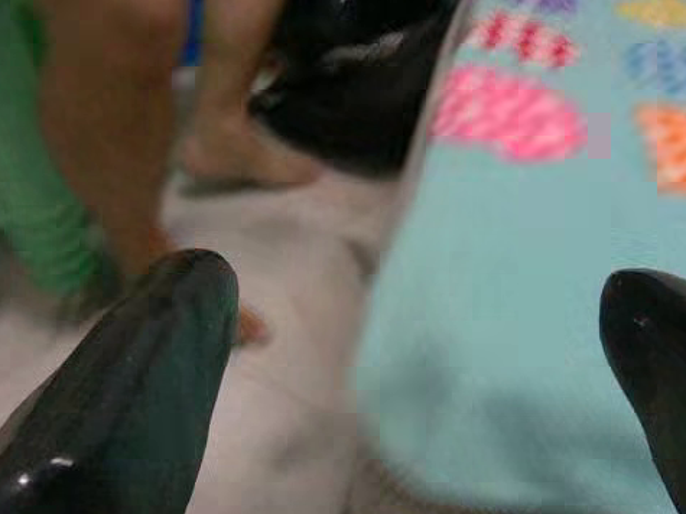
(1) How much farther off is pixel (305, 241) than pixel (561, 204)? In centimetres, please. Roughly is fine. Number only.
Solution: 59
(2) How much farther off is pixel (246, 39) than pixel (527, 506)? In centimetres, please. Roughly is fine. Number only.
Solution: 63
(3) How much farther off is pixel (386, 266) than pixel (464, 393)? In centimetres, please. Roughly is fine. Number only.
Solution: 6
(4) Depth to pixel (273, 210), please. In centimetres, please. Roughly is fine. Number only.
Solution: 101
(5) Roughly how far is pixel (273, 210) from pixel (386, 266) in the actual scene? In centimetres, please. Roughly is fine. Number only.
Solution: 71
